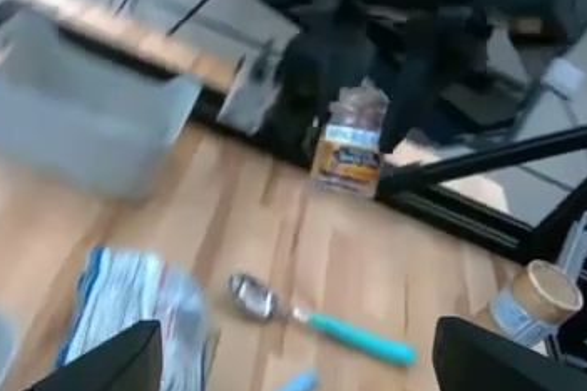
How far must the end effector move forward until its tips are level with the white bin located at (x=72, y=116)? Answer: 15.1 inches
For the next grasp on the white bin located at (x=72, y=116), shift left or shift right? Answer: left
